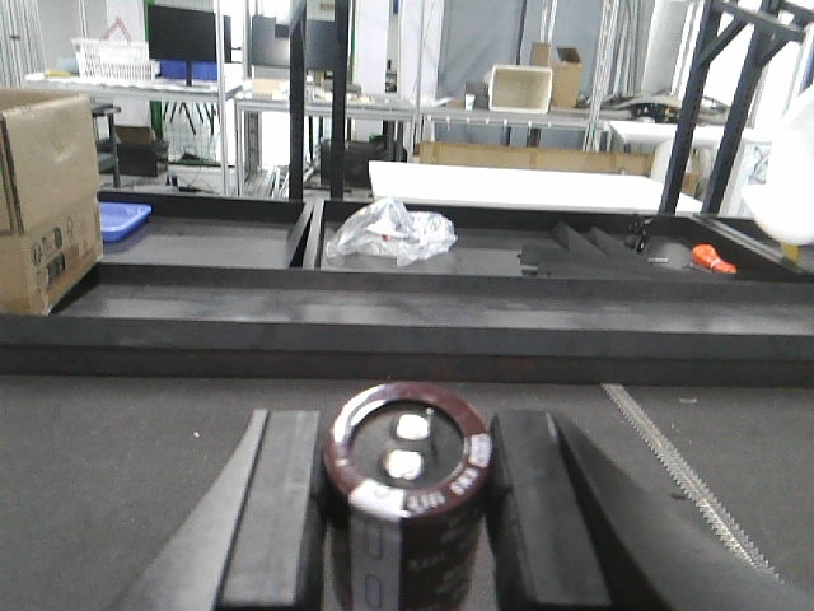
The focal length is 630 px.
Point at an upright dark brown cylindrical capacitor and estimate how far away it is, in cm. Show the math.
Location: (407, 465)
Edges: (332, 496), (482, 496)
Span in pixels = 482 - 332 = 150 px
Real span: about 2.3 cm
Distance = focal length * real span / span in pixels = 630 * 2.3 / 150 = 9.7 cm
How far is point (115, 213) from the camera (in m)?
1.55
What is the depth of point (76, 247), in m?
0.88
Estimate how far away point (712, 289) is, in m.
1.09
